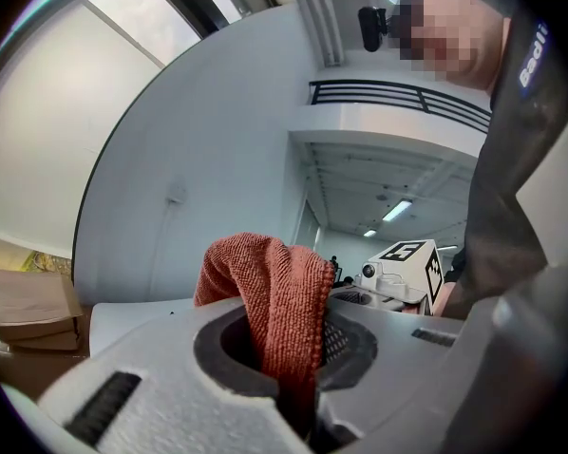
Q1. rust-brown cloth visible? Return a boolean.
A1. True

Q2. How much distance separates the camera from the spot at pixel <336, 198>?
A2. About 3.270 m from the camera.

